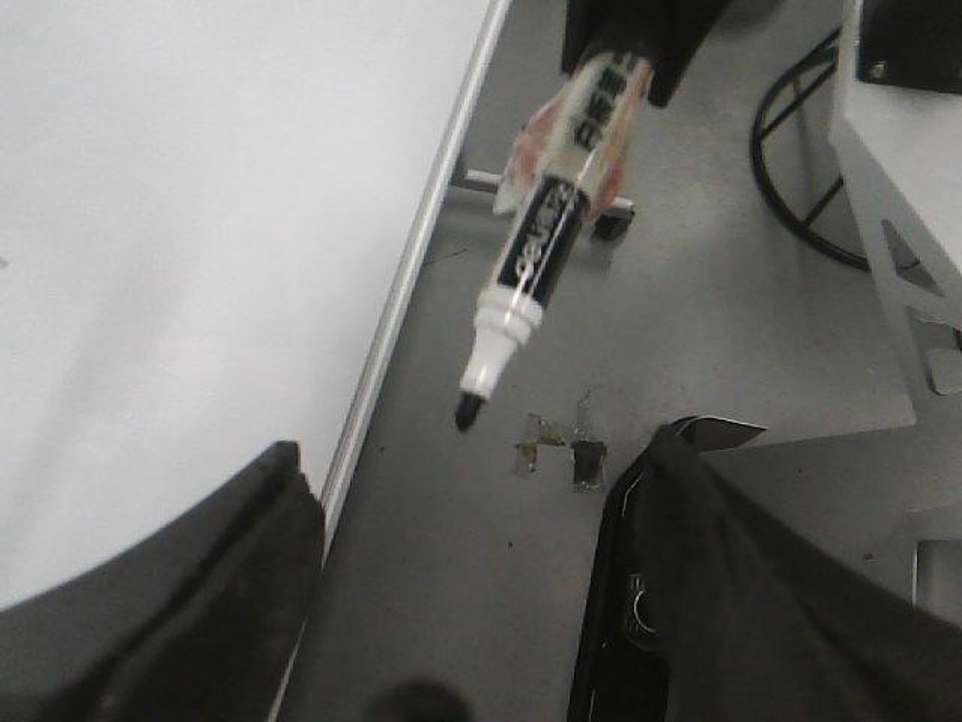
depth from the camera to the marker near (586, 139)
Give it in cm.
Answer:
Roughly 17.1 cm.
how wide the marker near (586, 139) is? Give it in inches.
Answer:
It measures about 0.6 in.
